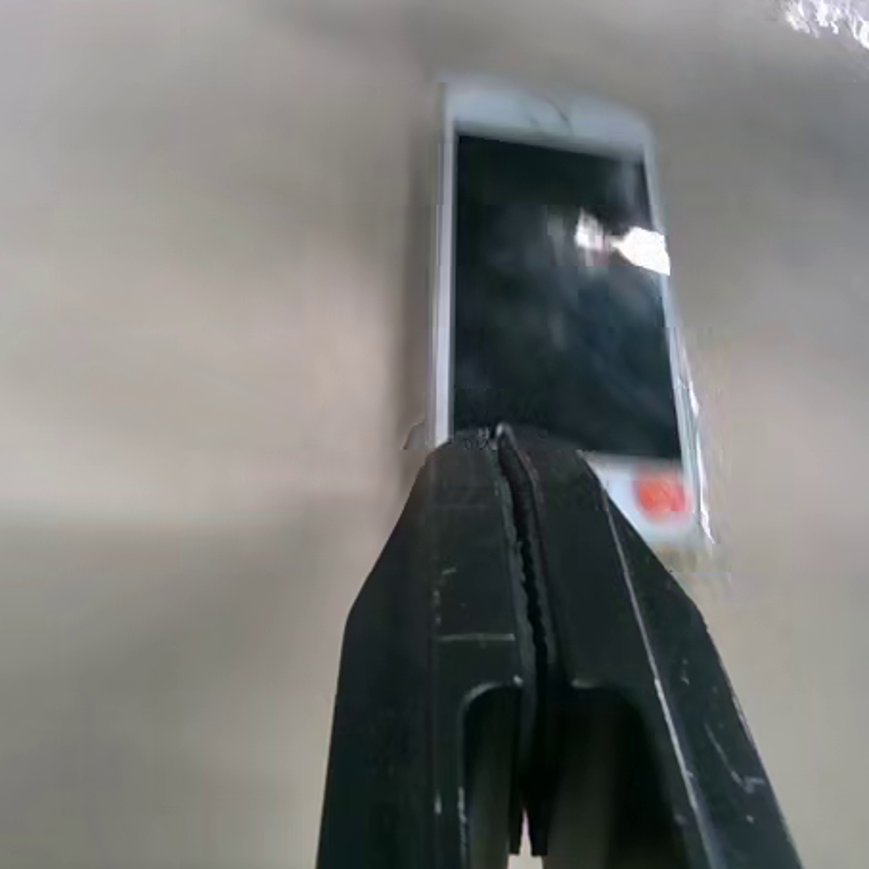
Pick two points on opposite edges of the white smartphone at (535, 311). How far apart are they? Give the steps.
Real size ≈ 5.7 cm
Opposite edges: (432, 307), (675, 317)
Apparent size = √((675 − 432)² + (317 − 307)²) = 243 px
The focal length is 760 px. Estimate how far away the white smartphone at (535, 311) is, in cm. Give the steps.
Distance from the camera = focal length × real size / apparent size = 760 × 5.7 / 243 = 17.8 cm
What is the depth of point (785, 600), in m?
0.148
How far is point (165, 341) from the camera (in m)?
0.153
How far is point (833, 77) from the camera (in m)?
0.249
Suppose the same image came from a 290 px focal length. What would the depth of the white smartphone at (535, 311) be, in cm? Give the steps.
Distance from the camera = focal length × real size / apparent size = 290 × 5.7 / 243 = 6.8 cm
